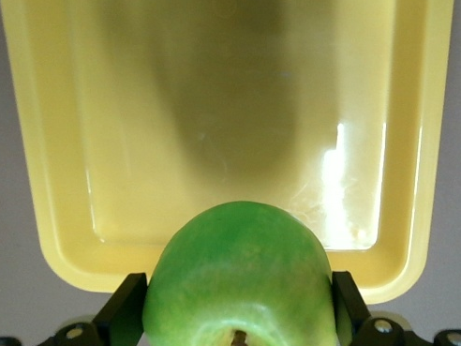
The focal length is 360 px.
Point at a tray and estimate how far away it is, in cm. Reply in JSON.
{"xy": [201, 65], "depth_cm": 24.1}
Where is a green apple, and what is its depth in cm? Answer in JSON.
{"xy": [239, 298], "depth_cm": 11.7}
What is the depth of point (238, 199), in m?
0.260
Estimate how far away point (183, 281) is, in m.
0.122
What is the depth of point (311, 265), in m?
0.131
